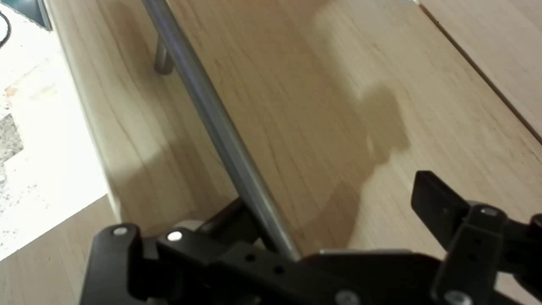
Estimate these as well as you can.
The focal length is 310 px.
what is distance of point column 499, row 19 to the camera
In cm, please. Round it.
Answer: 37 centimetres
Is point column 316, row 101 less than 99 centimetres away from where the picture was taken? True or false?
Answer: true
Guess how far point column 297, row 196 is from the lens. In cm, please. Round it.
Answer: 39 centimetres
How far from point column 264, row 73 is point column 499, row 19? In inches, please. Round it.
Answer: 12 inches
